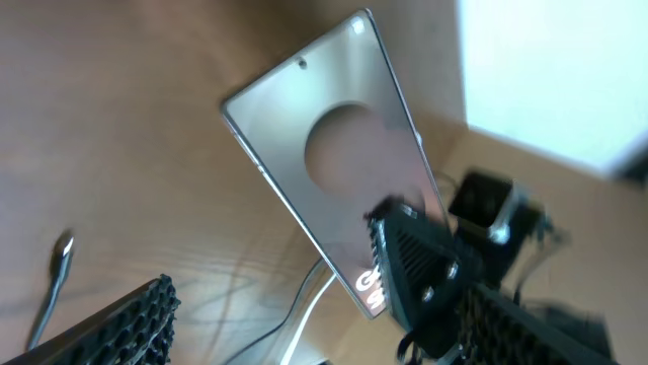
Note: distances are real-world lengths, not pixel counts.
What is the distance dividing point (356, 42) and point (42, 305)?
273 millimetres

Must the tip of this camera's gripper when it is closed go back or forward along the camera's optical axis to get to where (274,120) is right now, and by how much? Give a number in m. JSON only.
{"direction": "forward", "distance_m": 0.039}

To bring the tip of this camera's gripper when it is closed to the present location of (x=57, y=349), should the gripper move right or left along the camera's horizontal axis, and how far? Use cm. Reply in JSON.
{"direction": "left", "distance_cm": 4.9}

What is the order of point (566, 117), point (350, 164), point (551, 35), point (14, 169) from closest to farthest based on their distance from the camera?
point (350, 164) → point (14, 169) → point (551, 35) → point (566, 117)

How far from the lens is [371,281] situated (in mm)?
193

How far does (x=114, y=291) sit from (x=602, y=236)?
96.6 cm

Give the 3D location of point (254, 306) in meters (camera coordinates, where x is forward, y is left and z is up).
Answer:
(0.471, 0.103, -0.177)

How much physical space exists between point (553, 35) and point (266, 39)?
1.592 ft

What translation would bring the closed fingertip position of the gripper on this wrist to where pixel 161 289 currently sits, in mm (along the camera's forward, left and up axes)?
(-8, 43, 5)

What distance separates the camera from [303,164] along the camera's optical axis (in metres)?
0.147

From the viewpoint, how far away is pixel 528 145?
0.875 metres

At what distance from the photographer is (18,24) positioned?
156 mm

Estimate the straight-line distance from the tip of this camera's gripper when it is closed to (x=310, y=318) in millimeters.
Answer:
640

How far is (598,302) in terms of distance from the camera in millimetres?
739

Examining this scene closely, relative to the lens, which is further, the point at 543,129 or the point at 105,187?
the point at 543,129

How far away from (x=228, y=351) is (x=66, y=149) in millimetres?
384

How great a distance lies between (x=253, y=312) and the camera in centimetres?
47.6

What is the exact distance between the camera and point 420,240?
186 millimetres

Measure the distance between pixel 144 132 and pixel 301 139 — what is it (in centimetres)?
14.5

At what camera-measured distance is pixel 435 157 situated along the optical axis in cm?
88.4

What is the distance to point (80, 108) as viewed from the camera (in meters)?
0.191

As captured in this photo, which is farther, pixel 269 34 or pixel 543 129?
pixel 543 129

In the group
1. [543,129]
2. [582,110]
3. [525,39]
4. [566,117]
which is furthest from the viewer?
[543,129]

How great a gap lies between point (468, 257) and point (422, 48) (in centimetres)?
40.6

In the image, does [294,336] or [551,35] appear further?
[294,336]

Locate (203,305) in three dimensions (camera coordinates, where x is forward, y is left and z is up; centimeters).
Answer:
(37.5, 14.1, -14.0)

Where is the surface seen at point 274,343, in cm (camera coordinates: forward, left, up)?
(59.3, 9.3, -29.0)
